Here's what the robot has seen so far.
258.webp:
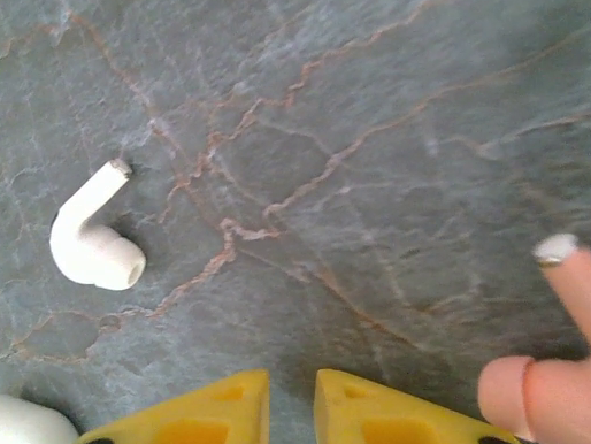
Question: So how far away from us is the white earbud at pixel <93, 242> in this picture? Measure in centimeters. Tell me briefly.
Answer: Close to 10.6 centimeters.

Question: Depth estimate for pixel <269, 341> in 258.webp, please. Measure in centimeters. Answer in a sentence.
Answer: The camera is 9.7 centimeters from pixel <269, 341> in 258.webp.

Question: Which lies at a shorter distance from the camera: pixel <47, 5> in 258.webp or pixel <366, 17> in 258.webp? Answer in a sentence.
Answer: Pixel <366, 17> in 258.webp is in front.

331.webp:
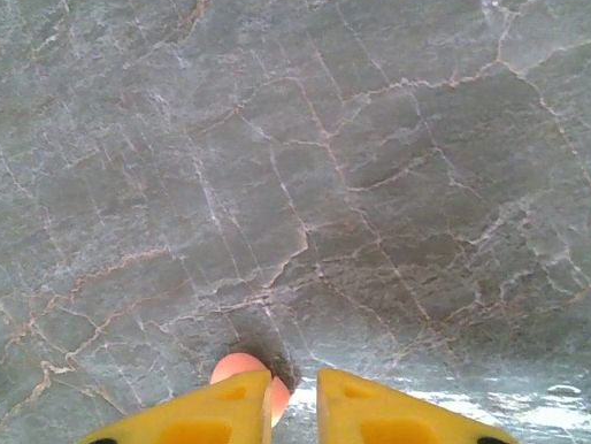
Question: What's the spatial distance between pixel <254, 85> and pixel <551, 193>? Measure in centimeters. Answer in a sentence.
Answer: It's about 7.1 centimeters.

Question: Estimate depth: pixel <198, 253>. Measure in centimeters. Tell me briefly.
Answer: 12.4 centimeters, roughly.

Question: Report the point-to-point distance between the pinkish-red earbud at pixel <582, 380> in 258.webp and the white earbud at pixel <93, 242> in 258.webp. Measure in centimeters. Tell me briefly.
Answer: ~9.9 centimeters

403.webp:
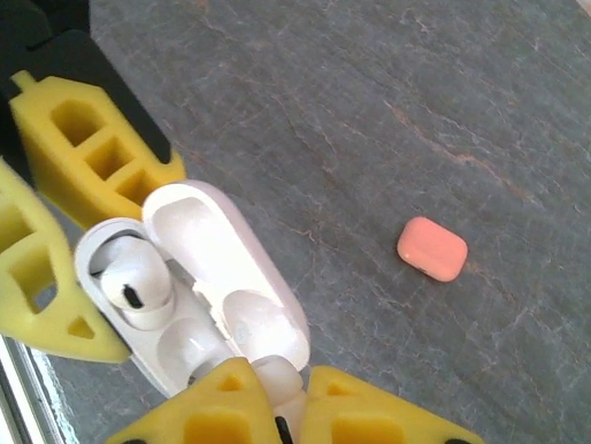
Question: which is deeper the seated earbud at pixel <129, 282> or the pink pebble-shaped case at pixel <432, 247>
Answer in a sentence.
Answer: The pink pebble-shaped case is further.

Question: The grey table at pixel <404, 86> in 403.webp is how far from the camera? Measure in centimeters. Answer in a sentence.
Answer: That's 47.2 centimeters.

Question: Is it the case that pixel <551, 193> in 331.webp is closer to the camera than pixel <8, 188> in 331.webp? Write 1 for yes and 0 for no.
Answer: 1

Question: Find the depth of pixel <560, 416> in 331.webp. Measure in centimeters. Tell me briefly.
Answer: 10.2 centimeters, roughly.

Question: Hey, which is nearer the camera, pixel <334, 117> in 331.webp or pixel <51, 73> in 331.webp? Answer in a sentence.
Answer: That would be pixel <334, 117> in 331.webp.

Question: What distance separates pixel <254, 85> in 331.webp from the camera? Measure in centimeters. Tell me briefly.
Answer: Around 11.0 centimeters.

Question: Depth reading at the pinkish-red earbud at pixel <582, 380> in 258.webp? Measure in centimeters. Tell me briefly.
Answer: 6.1 centimeters.

